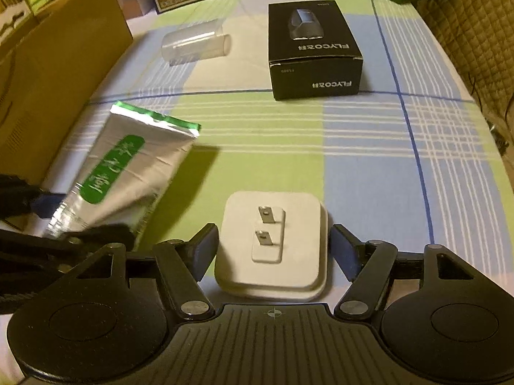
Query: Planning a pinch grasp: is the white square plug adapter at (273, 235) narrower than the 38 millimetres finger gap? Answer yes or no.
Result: no
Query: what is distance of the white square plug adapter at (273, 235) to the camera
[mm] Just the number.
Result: 123
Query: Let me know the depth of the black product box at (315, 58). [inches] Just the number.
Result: 8.2
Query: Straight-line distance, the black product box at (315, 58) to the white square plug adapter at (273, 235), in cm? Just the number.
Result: 15.0
